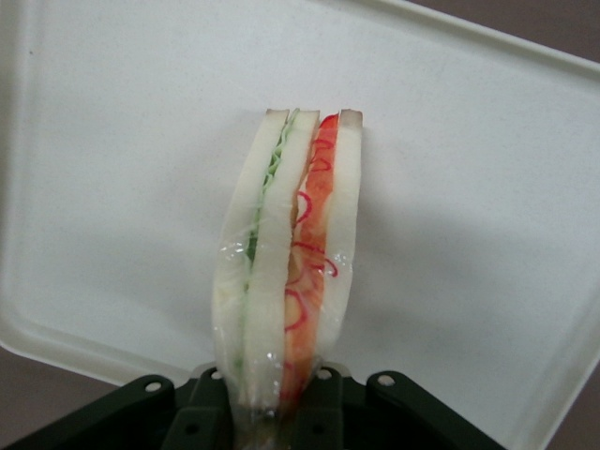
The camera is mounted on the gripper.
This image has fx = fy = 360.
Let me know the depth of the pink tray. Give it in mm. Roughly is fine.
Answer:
can't see any pink tray
How far away from the viewer does the sandwich sit, in mm? Roughly is fine.
Answer:
approximately 133 millimetres
